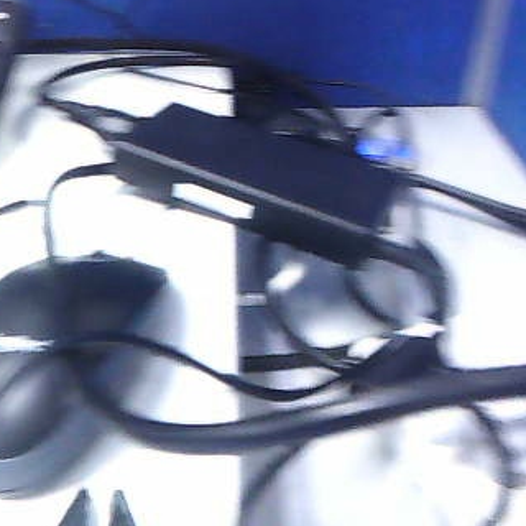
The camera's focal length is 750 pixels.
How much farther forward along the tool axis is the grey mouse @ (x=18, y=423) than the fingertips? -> about 8.2 centimeters
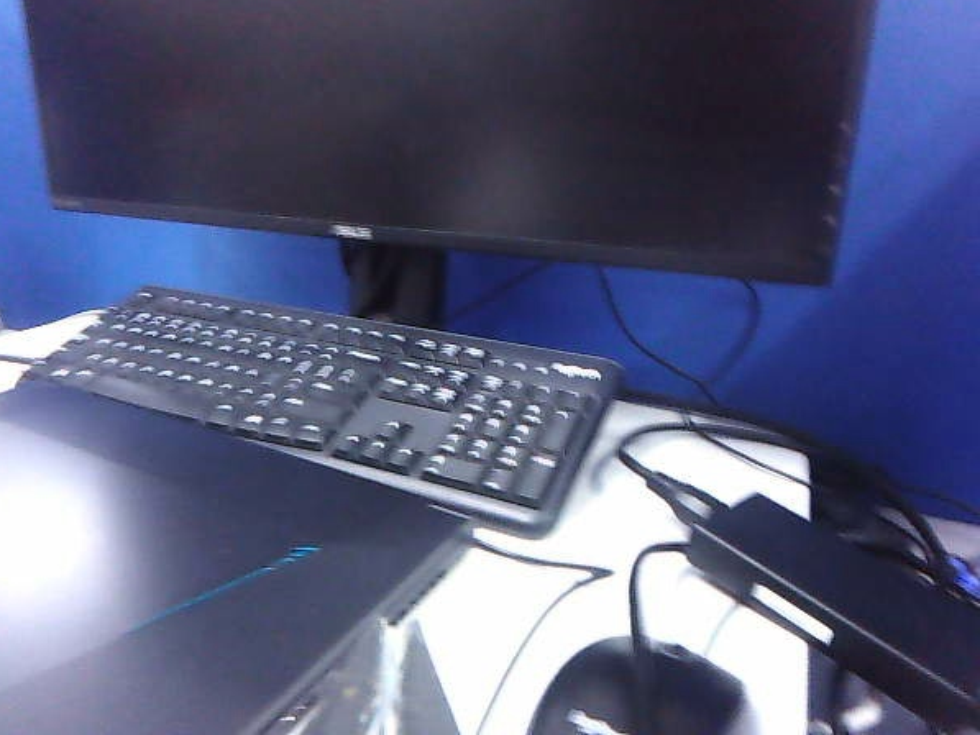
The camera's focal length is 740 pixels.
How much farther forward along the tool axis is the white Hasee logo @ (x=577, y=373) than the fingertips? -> about 34.5 centimeters
